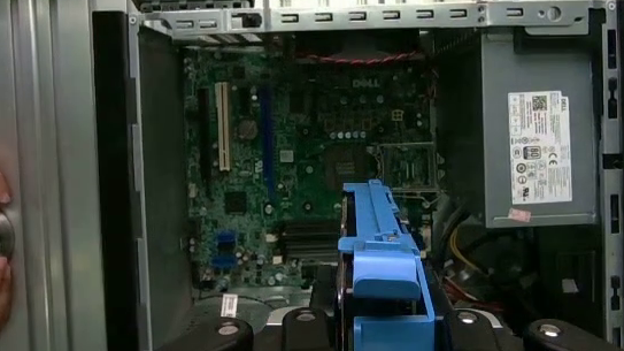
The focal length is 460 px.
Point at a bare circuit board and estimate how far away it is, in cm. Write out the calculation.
Position in the image: (282, 130)
Edge pixels: (188, 170), (440, 160)
Size in the image = sqrt((440 - 188)^2 + (170 - 160)^2) = 252 px
True size: about 24.7 cm
Distance from the camera = focal length * true size / size in the image = 460 * 24.7 / 252 = 45.1 cm
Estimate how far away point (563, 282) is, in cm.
32.0
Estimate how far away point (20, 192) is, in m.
0.464
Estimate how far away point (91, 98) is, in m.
0.464
